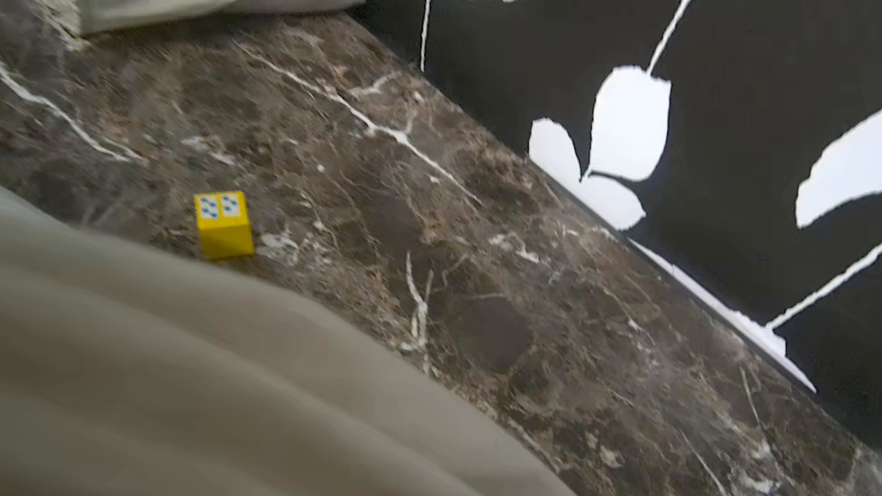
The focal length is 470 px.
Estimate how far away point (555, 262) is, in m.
0.385
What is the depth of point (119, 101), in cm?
37.3
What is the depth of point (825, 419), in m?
0.358
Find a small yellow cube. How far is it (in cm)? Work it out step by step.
Pixel: (223, 225)
Opposite edges: (198, 229), (249, 222)
Apparent span = sqrt((249 - 198)**2 + (229 - 222)**2) = 51 px
True span ~ 3.1 cm
Distance = focal length * true span / apparent span = 470 * 3.1 / 51 = 28.6 cm
